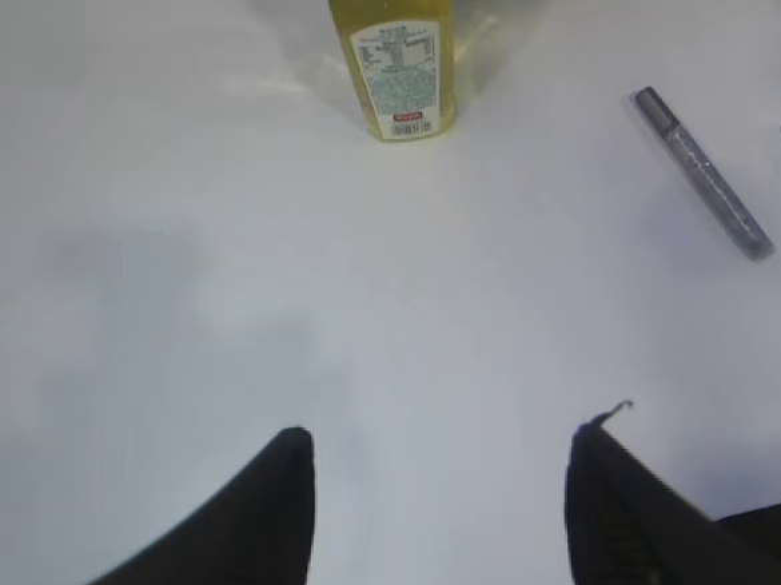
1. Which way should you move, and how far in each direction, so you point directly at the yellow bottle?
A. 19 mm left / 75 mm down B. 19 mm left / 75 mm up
B
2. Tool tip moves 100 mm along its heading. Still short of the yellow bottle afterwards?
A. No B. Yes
B
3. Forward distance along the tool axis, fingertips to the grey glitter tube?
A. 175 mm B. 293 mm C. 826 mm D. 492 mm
B
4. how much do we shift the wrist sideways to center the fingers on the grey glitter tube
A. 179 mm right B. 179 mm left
A
